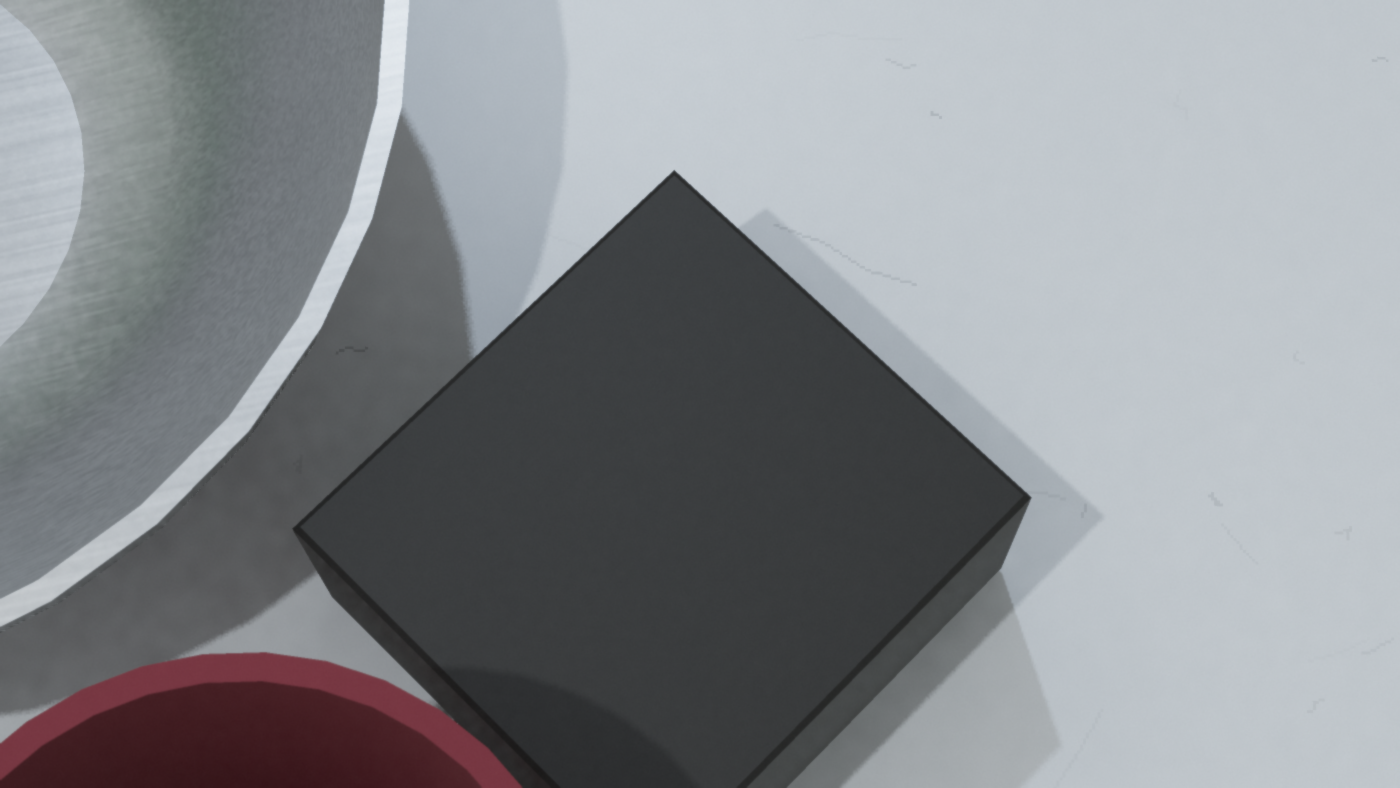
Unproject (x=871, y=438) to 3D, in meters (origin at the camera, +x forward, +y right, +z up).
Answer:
(0.333, 0.021, -0.006)

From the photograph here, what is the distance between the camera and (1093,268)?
380mm

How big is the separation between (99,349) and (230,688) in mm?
109

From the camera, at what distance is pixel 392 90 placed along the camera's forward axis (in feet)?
1.081

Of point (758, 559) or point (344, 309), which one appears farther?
point (344, 309)

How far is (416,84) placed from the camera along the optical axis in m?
0.389

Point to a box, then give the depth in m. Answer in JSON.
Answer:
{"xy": [665, 521], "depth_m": 0.330}

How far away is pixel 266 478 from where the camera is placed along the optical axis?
37.1cm

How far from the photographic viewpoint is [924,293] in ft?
1.244

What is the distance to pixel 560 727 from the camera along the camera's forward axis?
0.322m

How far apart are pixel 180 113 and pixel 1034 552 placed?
13.5 centimetres

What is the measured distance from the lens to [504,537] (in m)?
0.329

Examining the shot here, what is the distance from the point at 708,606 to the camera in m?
0.327

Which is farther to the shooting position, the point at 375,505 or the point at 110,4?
the point at 110,4

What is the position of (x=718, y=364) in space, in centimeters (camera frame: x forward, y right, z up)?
(33.6, 0.2, 0.4)

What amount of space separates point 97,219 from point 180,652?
6.3 centimetres

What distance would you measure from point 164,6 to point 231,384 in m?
0.068

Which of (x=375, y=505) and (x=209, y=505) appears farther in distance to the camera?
(x=209, y=505)
